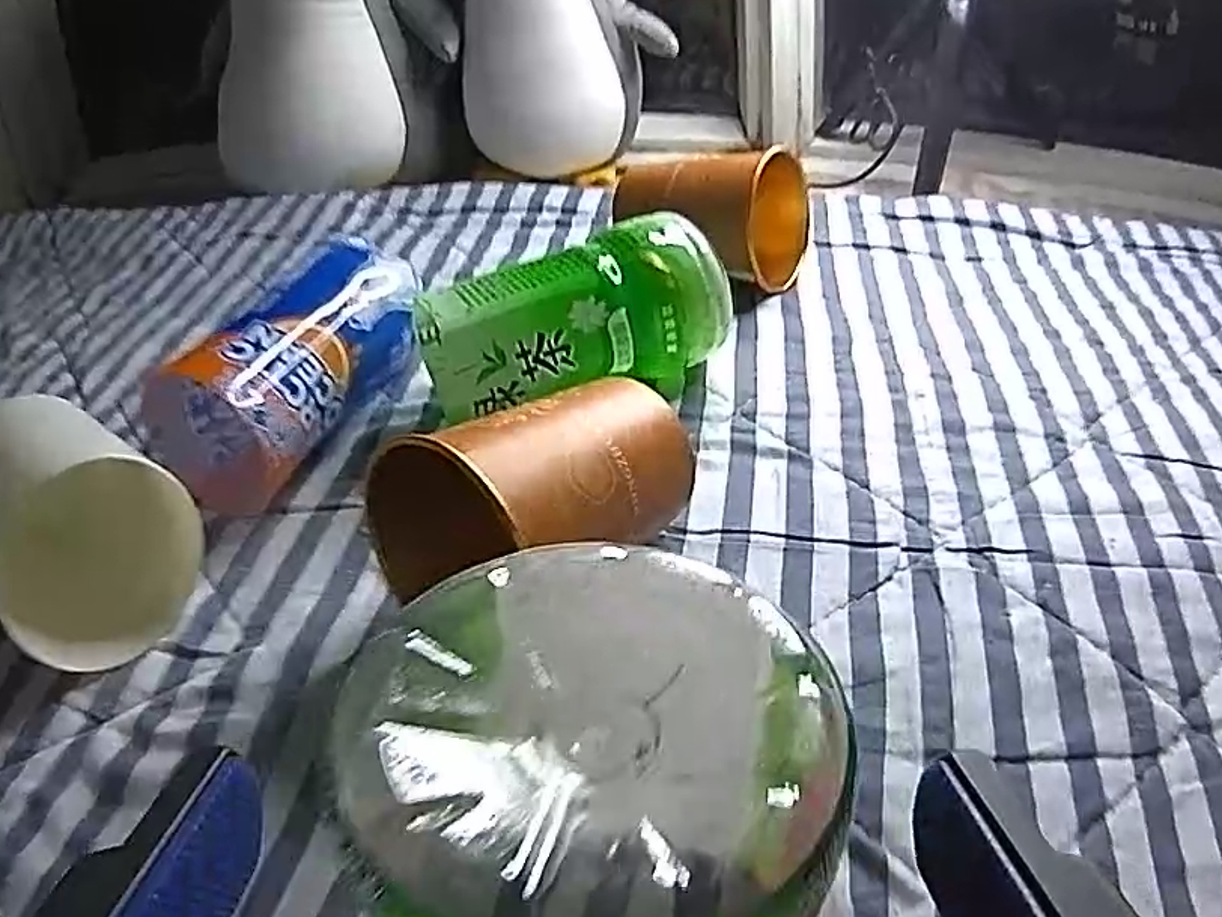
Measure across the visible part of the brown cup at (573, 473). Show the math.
Actual span ≈ 10.5 cm
Endpoints: (368, 532), (690, 441)
Span in pixels = √((690 − 368)² + (532 − 441)²) = 335 px
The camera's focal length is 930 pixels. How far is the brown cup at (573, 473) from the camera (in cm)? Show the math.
Distance = focal length × actual span ÷ span in pixels = 930 × 10.5 ÷ 335 = 29.1 cm
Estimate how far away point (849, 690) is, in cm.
26.0
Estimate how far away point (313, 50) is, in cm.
57.5
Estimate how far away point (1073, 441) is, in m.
0.35
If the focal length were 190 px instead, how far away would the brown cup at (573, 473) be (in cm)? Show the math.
Distance = focal length × actual span ÷ span in pixels = 190 × 10.5 ÷ 335 = 6.0 cm
